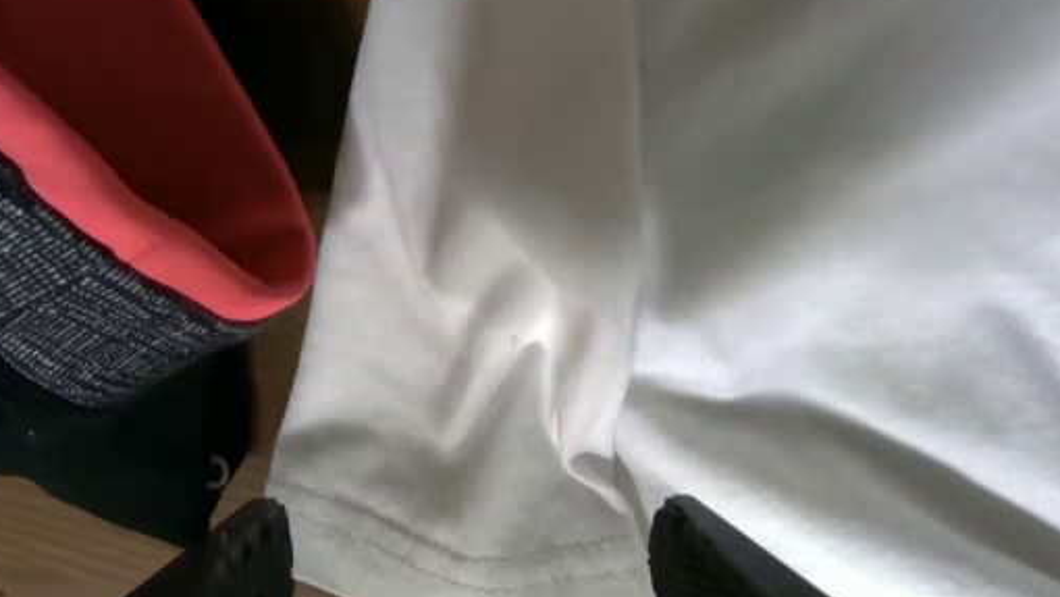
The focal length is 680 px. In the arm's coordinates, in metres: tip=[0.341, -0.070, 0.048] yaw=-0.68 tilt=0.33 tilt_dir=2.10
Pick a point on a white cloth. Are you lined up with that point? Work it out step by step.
White cloth: at (728, 248)
Where the gripper would land: (546, 372)
Offset right in the picture ≈ 0.033 m
Offset up in the picture ≈ 0.031 m
Picture right, in the arm's axes = (cos(yaw), sin(yaw)) = (cos(-0.68), sin(-0.68)) = (0.778, -0.629)
Picture up, in the arm's axes = (-sin(yaw), cos(yaw)) = (0.629, 0.778)
Move = offset right × picture right + offset up × picture up = 0.033 × (0.778, -0.629) + 0.031 × (0.629, 0.778) = (0.045, 0.003) m
Goal = tip + move = (0.341, -0.070) + (0.045, 0.003) = (0.386, -0.067) m
Length of the move = √(0.045² + 0.003²) = 0.045 m
Lined up (within 0.02 m)? 0.045 ≥ 0.02, so no
